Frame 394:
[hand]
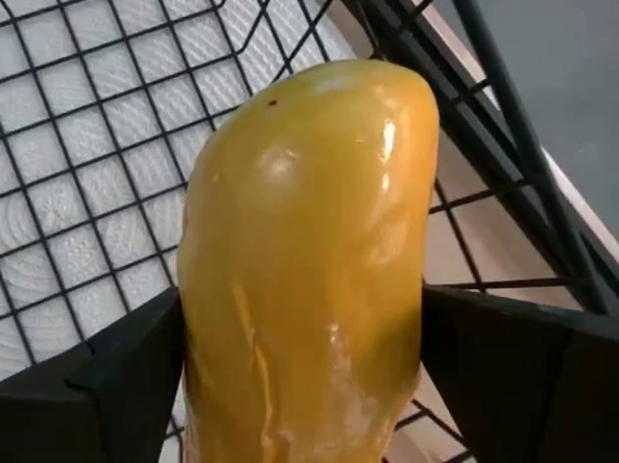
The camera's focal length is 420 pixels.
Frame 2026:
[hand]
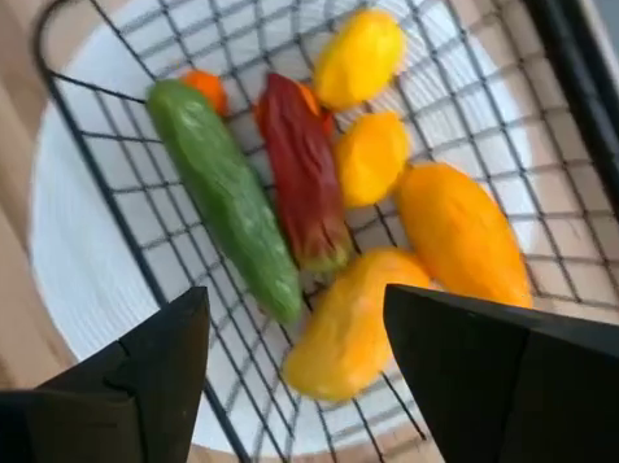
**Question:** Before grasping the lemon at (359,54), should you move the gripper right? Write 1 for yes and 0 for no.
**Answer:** 1

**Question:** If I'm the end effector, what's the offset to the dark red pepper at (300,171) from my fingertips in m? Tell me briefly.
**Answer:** You'd move 0.015 m right, 0.000 m up and 0.153 m forward.

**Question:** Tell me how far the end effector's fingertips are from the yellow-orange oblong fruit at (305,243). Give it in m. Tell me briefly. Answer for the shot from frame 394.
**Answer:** Approximately 0.039 m.

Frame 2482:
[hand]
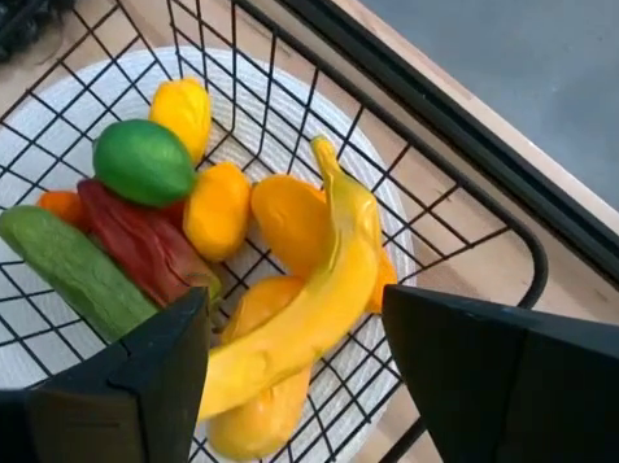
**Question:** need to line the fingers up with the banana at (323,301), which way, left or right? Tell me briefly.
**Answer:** Right for the banana at (323,301).

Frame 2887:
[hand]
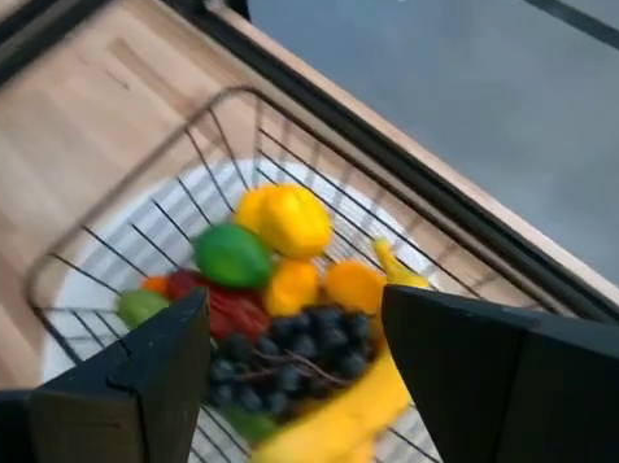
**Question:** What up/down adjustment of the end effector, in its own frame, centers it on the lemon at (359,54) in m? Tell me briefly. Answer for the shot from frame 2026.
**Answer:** 0.067 m up in the tool frame.

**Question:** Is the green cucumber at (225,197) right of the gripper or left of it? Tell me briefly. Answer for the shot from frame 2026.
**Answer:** Left, that's it.

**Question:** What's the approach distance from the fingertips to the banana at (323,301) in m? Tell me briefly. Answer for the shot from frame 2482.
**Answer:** Approx. 0.097 m.

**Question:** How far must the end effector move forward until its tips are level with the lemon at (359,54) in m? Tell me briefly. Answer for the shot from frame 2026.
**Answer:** That'd be 0.184 m.

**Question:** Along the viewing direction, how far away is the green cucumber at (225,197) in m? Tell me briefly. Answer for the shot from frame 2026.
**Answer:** Approximately 0.249 m.

